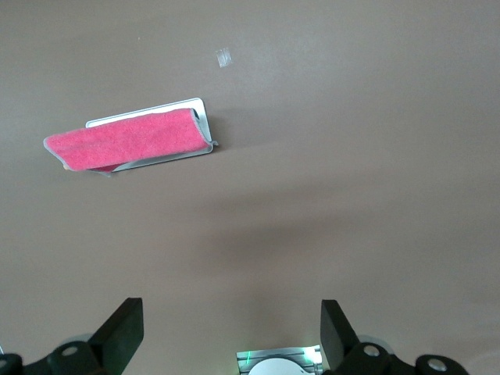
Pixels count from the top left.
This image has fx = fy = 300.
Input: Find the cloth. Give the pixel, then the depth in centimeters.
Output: (124,140), 47.2 centimetres
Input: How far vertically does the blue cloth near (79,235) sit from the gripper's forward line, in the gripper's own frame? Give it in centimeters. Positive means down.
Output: not found
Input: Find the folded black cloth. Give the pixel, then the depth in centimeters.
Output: not found
